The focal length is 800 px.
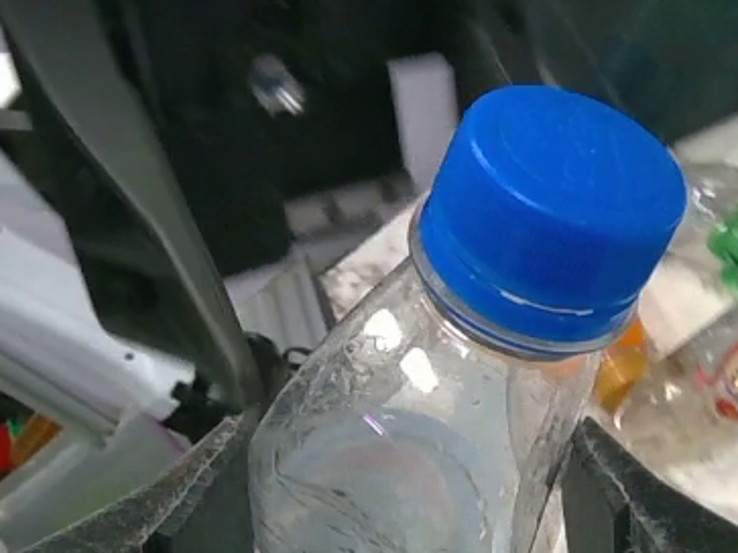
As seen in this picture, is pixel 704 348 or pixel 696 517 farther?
pixel 704 348

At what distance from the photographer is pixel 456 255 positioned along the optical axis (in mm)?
90

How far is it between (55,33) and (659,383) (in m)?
0.364

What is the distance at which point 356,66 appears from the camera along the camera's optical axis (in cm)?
23.6

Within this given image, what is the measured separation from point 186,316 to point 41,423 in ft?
8.063

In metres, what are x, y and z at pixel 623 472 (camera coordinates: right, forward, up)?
(0.035, 0.104, -0.027)

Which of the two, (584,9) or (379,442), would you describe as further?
(584,9)

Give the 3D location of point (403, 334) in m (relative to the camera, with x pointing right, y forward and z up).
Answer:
(0.004, 0.100, -0.007)

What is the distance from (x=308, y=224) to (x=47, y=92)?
0.284 ft

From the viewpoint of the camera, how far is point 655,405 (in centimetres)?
43.4

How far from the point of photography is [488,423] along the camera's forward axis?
3.88 inches

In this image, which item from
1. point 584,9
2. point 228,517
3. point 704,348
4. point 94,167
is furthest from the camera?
point 584,9

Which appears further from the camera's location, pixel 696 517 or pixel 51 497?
pixel 51 497

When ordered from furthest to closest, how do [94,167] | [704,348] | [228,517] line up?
[704,348], [94,167], [228,517]

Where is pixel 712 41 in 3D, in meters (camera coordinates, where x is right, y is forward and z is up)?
(0.239, 0.542, 0.164)

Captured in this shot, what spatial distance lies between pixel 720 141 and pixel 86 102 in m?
0.527

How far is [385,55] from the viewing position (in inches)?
9.40

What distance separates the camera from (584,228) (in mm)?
83

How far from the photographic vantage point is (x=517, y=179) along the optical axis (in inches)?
3.32

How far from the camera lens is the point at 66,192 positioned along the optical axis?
202 millimetres

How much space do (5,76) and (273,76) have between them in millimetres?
199

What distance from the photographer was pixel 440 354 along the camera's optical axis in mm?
97
